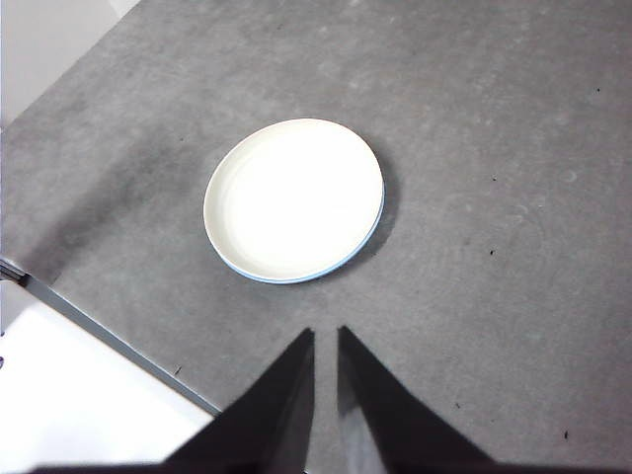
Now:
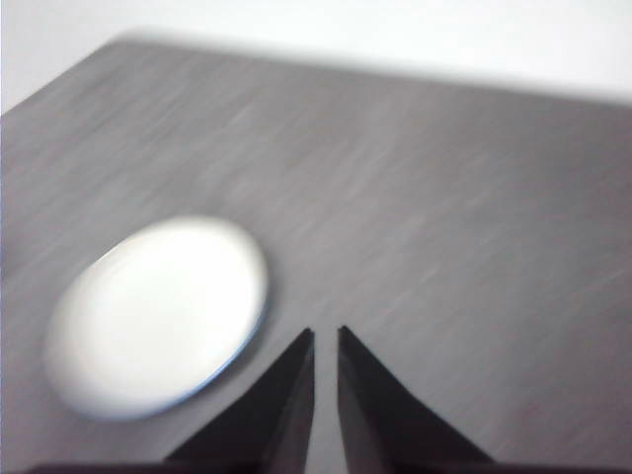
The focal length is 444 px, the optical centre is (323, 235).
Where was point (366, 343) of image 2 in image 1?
[488, 249]
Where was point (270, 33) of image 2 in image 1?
out of view
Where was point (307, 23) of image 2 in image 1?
out of view
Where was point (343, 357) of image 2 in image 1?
on the gripper
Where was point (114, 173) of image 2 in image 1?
[233, 69]
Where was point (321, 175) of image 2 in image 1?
[446, 66]
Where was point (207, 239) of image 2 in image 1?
[325, 137]
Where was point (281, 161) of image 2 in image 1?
[401, 51]
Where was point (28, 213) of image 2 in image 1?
[160, 110]
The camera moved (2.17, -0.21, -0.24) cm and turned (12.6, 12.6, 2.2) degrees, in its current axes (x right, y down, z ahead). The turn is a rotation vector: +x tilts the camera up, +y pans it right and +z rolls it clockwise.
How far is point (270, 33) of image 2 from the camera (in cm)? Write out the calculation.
In image 1: out of view, so can't triangulate
Depth by eye ≈ 86.0 cm
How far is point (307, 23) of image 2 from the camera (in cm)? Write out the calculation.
In image 1: out of view, so can't triangulate
Depth by eye ≈ 81.6 cm
